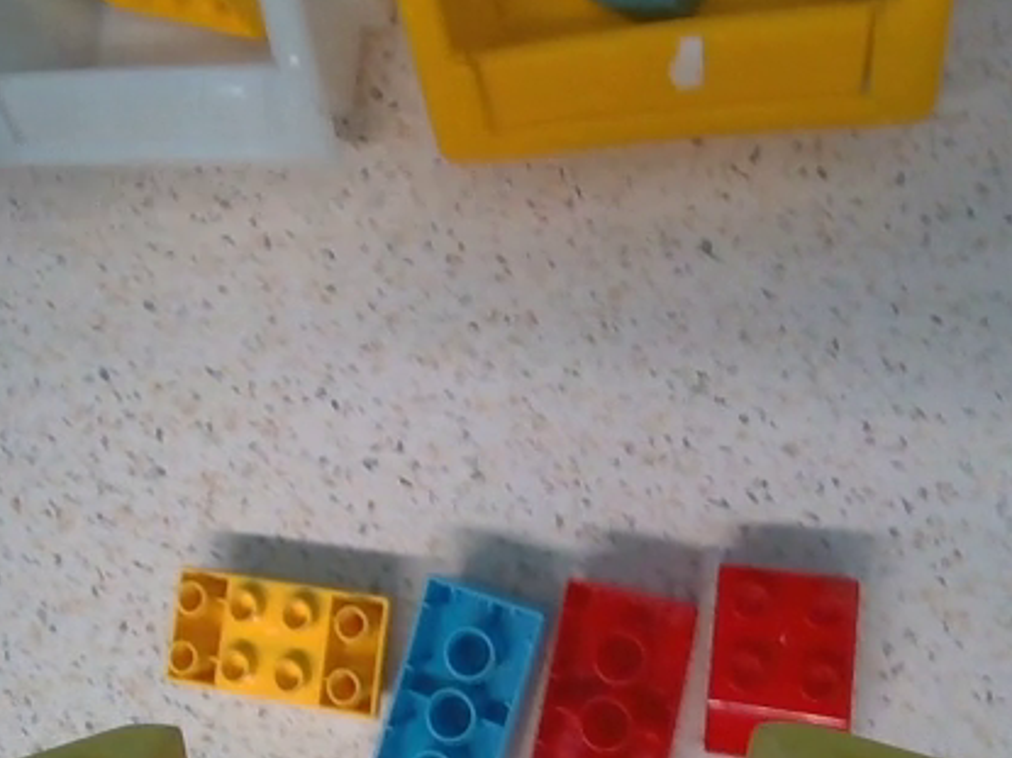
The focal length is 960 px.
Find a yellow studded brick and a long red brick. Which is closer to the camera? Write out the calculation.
Yellow studded brick: at (276, 639), depth ≈ 25.6 cm
Long red brick: at (615, 720), depth ≈ 22.6 cm
Comparison: 22.6 < 25.6
Answer: long red brick
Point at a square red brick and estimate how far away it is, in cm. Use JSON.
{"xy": [786, 656], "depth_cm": 21.8}
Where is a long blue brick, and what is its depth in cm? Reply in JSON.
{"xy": [452, 715], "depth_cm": 24.0}
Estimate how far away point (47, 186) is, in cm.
32.5
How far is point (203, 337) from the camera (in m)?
0.298
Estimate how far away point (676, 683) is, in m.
0.222
